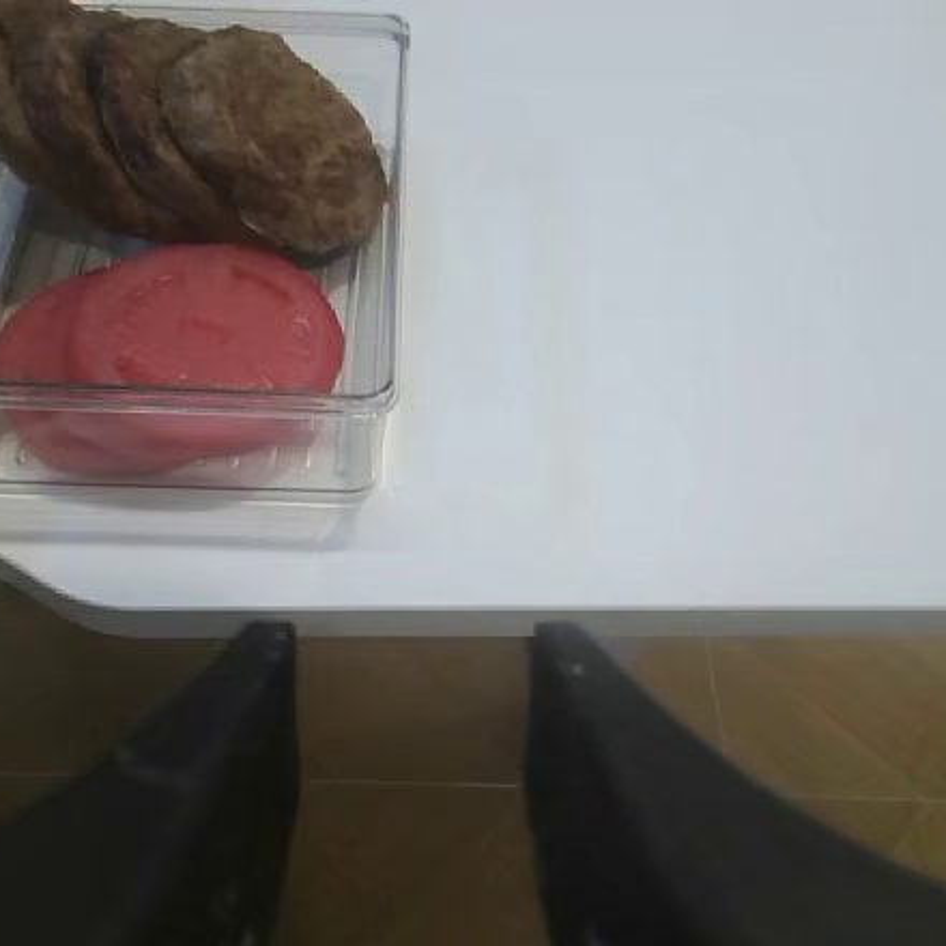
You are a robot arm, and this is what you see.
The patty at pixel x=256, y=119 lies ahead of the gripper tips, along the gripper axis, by two hundred seventy-four millimetres.
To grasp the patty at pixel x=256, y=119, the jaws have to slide left.
